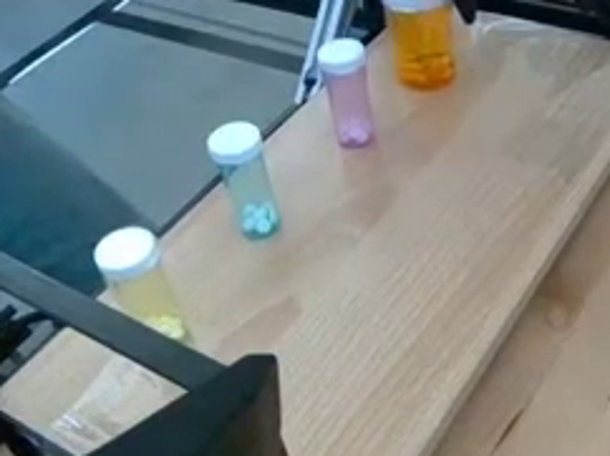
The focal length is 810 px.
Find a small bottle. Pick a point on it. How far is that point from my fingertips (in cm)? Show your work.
Where the fingertips would meet: pixel (504, 392), depth ≈ 10.9 cm
Small bottle: pixel (235, 139), depth ≈ 40.9 cm
Forward = object depth - fingertip depth = 40.9 - 10.9 = 30.0 cm
Right of the fingertips ≈ -10.7 cm
Down from the fingertips ≈ -7.6 cm
Distance = √(forward² + right² + down²) = √(30.0² + (-10.7)² + (-7.6)²) = 32.7 cm
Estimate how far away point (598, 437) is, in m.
0.395
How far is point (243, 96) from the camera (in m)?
2.165
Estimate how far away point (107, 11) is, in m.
2.554
